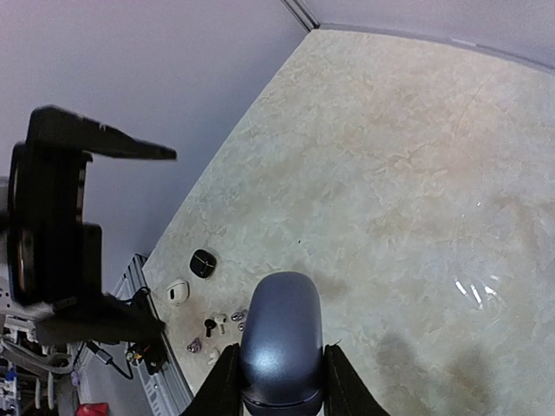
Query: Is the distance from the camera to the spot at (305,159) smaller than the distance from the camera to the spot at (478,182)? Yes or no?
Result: No.
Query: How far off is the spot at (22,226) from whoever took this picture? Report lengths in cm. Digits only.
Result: 11.8
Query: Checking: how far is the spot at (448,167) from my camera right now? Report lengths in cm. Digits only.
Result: 31.1
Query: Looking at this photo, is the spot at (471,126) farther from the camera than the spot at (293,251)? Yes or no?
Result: No.
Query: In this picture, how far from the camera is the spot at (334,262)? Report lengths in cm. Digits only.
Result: 36.3
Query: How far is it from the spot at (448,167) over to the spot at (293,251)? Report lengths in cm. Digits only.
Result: 23.3
